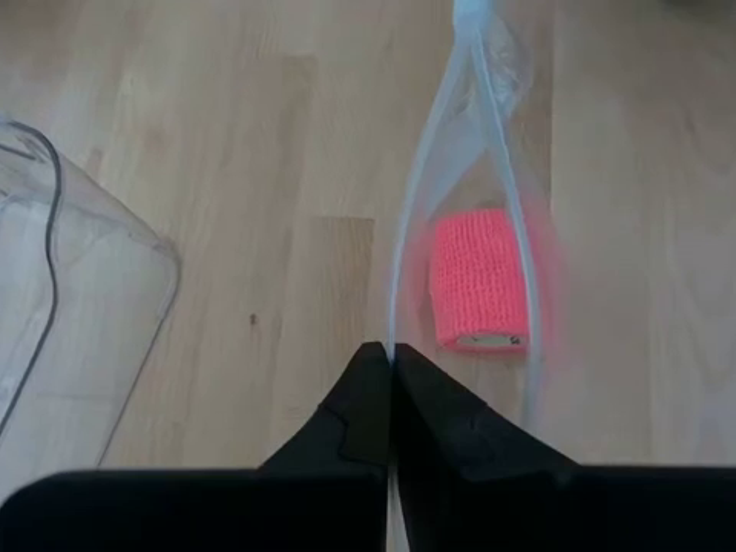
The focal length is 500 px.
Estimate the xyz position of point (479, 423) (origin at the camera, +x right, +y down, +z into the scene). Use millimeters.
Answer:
(15, 21, 69)

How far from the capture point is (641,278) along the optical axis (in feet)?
0.779

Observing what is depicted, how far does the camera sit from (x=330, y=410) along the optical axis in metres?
0.073

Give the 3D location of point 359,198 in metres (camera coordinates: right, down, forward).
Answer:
(-0.005, -0.042, 0.268)

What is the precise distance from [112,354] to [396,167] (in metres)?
0.188

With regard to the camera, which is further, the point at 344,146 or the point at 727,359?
the point at 344,146

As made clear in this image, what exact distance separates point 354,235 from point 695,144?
0.172m

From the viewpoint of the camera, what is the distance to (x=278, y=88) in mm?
292

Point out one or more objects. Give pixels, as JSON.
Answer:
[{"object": "pink roll", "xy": [479, 284]}]

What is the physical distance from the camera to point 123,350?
0.878 feet

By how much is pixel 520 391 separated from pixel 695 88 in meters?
0.176

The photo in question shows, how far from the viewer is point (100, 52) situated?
0.320 metres

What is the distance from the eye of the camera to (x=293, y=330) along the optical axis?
0.256 metres

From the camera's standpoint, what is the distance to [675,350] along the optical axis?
0.748 ft

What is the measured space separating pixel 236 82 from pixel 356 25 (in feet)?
0.259

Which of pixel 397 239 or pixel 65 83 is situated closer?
pixel 397 239

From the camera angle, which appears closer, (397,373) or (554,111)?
(397,373)

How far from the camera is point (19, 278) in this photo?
28.9 centimetres
